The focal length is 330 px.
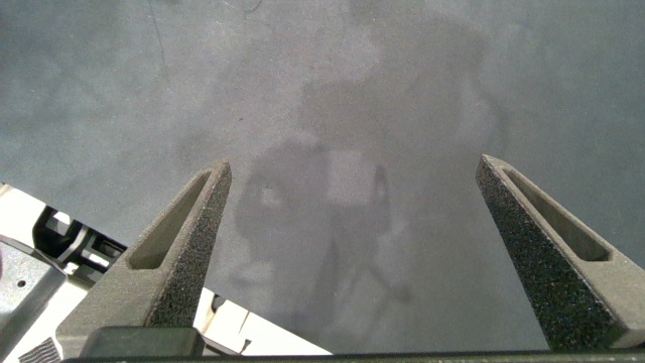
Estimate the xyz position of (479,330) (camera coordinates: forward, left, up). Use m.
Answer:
(0.302, -0.141, -0.138)

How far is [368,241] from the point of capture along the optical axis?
11.16 inches

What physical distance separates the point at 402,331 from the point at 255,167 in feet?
0.645

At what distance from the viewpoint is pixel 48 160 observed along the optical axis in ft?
0.835

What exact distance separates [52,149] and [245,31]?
177 mm

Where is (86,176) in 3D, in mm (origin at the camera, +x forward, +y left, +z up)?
(258, 192, 4)

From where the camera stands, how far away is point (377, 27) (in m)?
0.260

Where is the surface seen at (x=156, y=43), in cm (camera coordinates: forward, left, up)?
(24.9, 13.1, 10.6)

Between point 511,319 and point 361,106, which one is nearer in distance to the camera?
point 361,106

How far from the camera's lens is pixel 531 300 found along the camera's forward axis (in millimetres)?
92

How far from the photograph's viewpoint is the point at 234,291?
0.280m

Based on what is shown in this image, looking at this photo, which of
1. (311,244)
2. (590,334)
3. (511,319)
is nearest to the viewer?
(590,334)

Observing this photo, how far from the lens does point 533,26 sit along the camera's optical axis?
0.270 metres

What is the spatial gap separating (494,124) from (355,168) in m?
0.125

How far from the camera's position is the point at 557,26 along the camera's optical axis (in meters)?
0.271

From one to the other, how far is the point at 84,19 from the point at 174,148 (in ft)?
0.374

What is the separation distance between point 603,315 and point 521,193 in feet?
0.147

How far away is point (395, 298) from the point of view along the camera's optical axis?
29.2 cm

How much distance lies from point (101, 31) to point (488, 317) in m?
0.403

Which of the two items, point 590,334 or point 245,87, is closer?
point 590,334

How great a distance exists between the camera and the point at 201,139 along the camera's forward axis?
0.262 meters

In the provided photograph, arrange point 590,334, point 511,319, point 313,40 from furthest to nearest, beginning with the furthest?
point 511,319 > point 313,40 > point 590,334

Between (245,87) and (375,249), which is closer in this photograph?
(245,87)
